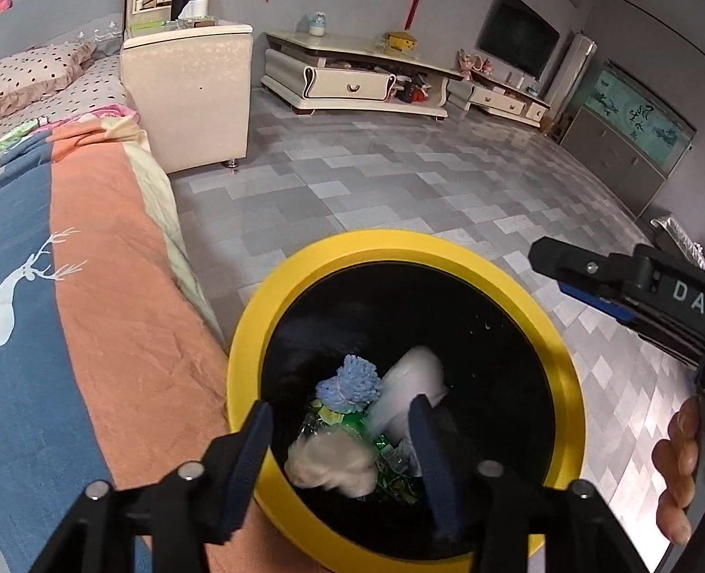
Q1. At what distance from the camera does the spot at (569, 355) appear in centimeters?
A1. 24.2 cm

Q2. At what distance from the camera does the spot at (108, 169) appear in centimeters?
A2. 31.1 cm

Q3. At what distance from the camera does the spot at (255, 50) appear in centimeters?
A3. 179.2 cm

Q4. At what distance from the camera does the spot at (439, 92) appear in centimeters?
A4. 222.2 cm

